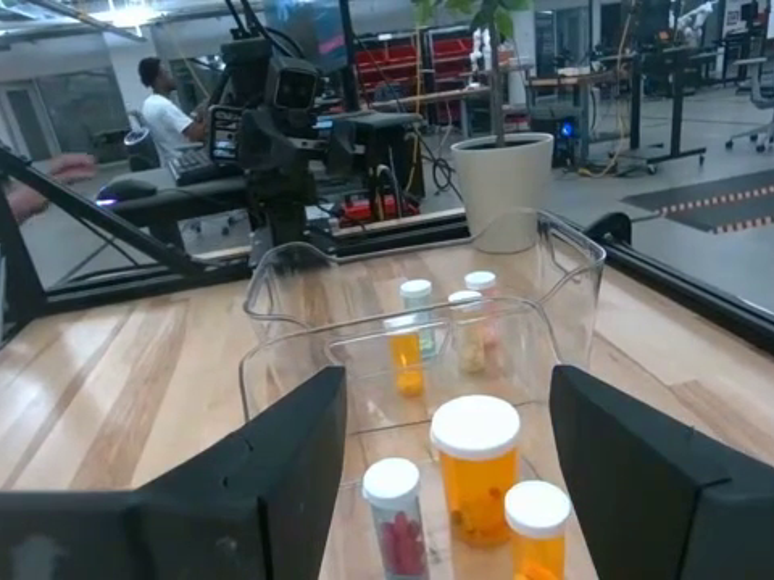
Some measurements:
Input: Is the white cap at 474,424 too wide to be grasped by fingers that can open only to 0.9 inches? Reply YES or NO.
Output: YES
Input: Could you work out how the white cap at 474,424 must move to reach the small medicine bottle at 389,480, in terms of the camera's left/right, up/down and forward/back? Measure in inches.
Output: left: 1.7; down: 0.9; back: 0.7
